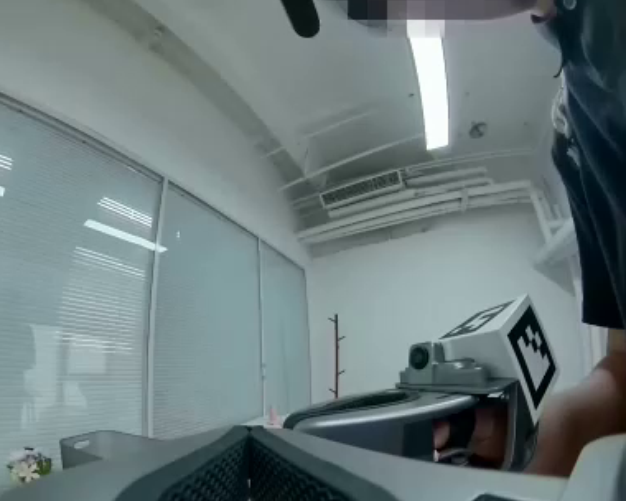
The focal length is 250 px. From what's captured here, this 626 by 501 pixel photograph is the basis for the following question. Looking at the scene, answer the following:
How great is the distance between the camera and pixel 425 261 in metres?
3.094

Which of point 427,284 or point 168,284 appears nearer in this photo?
point 168,284

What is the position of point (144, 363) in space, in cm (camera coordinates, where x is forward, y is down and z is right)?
(97.3, 55.6, -84.2)

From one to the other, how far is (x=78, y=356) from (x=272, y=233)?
2176mm

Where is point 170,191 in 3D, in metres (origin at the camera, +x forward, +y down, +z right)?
(1.490, -0.427, -0.917)

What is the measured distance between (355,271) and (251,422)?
7.373 feet

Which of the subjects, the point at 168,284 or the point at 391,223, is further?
the point at 391,223

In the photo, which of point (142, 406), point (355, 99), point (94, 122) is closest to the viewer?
point (142, 406)

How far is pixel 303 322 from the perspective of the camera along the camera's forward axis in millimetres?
2886

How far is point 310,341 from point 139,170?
254.1cm

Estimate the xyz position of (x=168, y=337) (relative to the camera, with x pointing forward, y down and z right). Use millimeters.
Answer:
(1161, 467, -791)

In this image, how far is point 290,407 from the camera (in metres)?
2.149

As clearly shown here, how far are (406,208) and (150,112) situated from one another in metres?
2.634

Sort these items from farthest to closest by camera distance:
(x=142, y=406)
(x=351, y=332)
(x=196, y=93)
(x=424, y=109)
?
1. (x=351, y=332)
2. (x=196, y=93)
3. (x=424, y=109)
4. (x=142, y=406)

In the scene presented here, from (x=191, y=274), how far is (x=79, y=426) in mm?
1081

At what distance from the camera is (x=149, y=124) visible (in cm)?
145.1

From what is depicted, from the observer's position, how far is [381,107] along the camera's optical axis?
97.28 inches

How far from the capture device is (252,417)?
1.603m

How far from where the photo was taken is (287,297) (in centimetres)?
264.6

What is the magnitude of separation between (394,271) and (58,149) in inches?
130.34

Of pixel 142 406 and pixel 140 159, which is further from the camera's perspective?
pixel 140 159

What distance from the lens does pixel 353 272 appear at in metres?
3.275

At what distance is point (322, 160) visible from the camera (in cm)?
312.0
